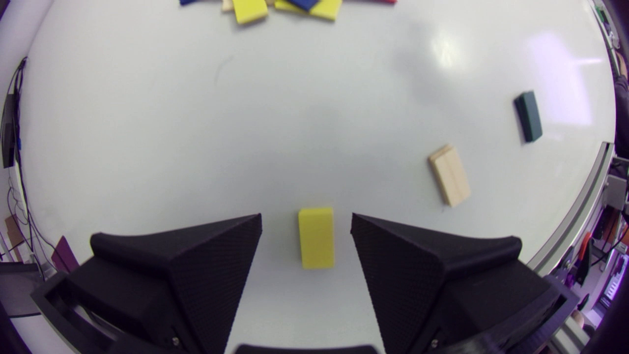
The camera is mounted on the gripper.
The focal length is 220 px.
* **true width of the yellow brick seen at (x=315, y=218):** 21 mm.
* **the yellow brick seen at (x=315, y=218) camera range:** 133 mm.
